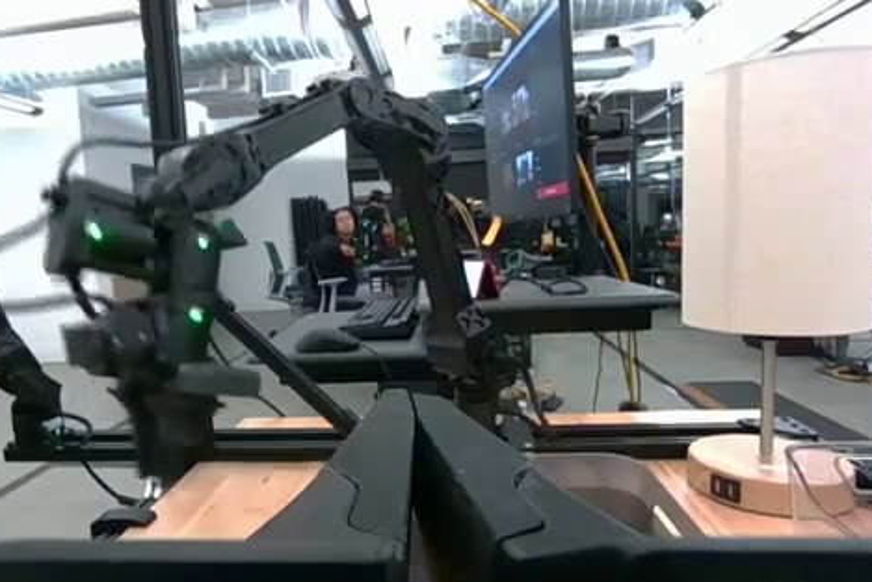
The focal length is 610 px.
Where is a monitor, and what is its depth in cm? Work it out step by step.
Pixel: (530, 103)
Endpoints: (525, 30), (535, 218)
Span in pixels = sqrt((535 - 525)^2 + (218 - 30)^2) = 188 px
Real span ≈ 36.3 cm
Distance = focal length * real span / span in pixels = 610 * 36.3 / 188 = 117.8 cm
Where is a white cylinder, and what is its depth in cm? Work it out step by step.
Pixel: (781, 110)
Endpoints: (781, 335), (786, 55)
Span in pixels = sqrt((786 - 781)^2 + (335 - 55)^2) = 280 px
Real span ≈ 23.8 cm
Distance = focal length * real span / span in pixels = 610 * 23.8 / 280 = 51.9 cm
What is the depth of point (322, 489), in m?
0.069
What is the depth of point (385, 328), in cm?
117.7
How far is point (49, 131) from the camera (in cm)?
523.7
